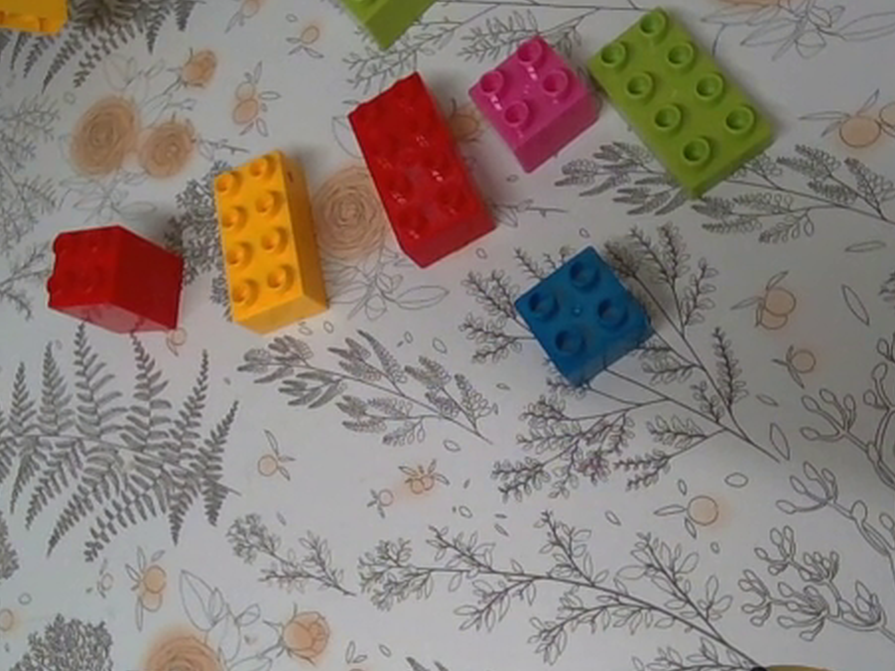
In this image, is the small green brick at <693, 116> narrower than 0.74 in? no
Please work out how wide the magenta brick at <534, 100> is. 1.2 in
I'm about to grab the blue brick at <582, 314>. How wide is it? 1.2 in
Any idea how far the small green brick at <693, 116> is from the magenta brick at <534, 100>? 2.1 in
